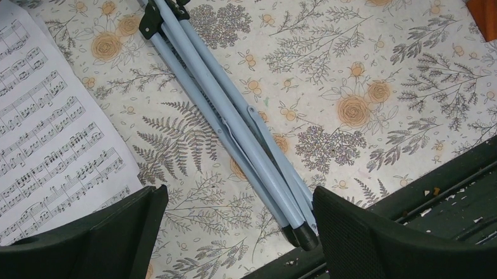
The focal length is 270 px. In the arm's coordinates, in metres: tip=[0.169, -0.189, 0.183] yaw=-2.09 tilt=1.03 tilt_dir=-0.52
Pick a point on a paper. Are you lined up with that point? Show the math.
Paper: at (54, 167)
Spot straight below the gripper: (237, 193)
Gap right in the image ≈ -0.222 m
Gap up in the image ≈ 0.030 m
Image right, in the arm's axes = (cos(yaw), sin(yaw)) = (cos(-2.09), sin(-2.09)) = (-0.496, -0.868)
Image up, in the arm's axes = (-sin(yaw), cos(yaw)) = (0.868, -0.496)
Move = gap right × image right + gap up × image up = -0.222 × (-0.496, -0.868) + 0.030 × (0.868, -0.496) = (0.136, 0.178) m
Target = tip + move = (0.169, -0.189) + (0.136, 0.178) = (0.305, -0.011) m
Distance to move = √(0.136² + 0.178²) = 0.224 m
Lined up (within 0.02 m)? 0.224 ≥ 0.02, so no
